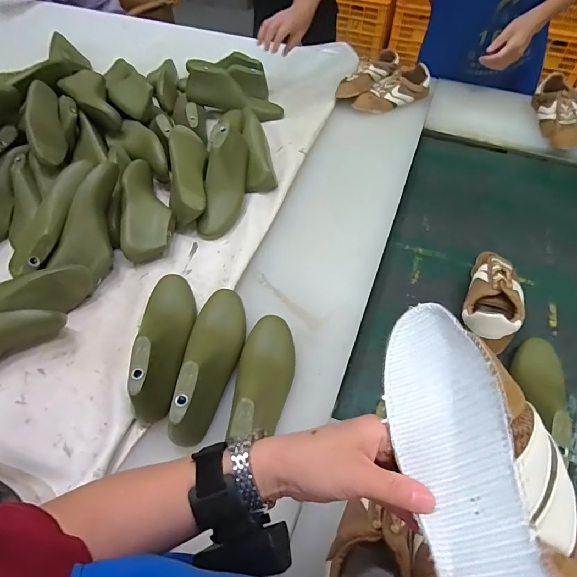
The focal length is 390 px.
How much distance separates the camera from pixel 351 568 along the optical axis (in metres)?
0.46

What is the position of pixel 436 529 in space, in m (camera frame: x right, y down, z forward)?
(0.091, 0.149, 0.244)

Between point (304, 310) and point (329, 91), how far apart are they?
0.73m

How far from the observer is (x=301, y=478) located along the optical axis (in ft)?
0.89

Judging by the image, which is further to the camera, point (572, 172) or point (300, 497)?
point (572, 172)

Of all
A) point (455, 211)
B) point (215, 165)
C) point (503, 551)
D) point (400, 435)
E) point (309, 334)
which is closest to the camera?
point (503, 551)

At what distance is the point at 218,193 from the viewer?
78.0 cm

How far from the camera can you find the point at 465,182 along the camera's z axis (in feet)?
3.06

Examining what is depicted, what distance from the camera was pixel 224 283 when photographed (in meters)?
0.70

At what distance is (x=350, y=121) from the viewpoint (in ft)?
3.35

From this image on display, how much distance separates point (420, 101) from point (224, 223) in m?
0.70

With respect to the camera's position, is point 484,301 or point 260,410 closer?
point 260,410

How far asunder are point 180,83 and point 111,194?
498mm

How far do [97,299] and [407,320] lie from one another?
570mm

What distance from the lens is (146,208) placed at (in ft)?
2.44

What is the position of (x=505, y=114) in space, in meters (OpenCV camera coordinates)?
(0.580, -0.466, 1.052)

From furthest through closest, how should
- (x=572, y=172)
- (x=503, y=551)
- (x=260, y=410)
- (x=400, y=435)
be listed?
(x=572, y=172) > (x=260, y=410) > (x=400, y=435) > (x=503, y=551)

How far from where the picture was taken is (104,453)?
528mm

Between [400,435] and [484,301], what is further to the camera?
[484,301]

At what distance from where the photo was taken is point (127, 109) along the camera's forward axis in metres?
0.92

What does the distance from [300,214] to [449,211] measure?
1.120 ft

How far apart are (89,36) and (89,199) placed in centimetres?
118.4

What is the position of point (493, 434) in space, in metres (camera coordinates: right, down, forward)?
(0.131, 0.093, 0.252)
